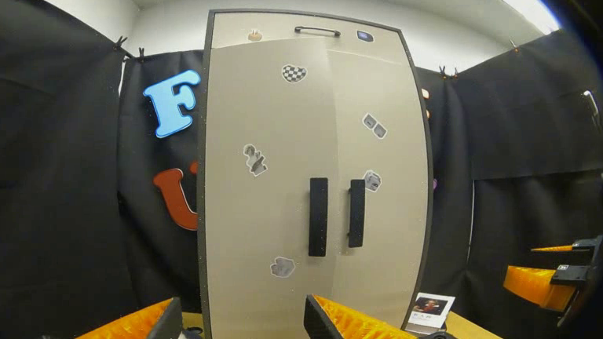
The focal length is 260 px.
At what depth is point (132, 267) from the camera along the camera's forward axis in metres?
0.931

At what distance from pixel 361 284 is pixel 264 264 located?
0.215m

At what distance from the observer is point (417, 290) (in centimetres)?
52.2

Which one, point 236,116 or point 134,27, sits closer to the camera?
point 236,116

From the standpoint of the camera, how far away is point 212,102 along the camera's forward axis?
1.506 ft

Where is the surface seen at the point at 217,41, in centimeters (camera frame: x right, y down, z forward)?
(-17.5, -34.6, 50.3)

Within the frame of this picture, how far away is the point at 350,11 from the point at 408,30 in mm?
465

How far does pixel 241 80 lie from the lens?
1.458 feet

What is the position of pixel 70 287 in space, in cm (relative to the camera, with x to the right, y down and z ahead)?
(-80.3, 47.3, 51.8)

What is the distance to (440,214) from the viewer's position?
1.110 metres

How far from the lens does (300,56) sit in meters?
0.413

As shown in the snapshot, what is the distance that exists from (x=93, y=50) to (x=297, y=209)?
1084mm

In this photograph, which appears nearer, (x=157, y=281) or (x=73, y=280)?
(x=73, y=280)

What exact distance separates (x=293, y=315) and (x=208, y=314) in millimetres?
186

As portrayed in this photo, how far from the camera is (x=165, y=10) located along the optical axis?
51.86 inches

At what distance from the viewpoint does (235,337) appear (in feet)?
1.389

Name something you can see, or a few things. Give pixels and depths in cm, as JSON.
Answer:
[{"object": "tall beige cabinet", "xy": [261, 218], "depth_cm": 42.9}, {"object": "photo card", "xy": [430, 311], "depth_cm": 63.0}]

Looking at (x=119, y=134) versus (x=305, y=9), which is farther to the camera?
(x=305, y=9)
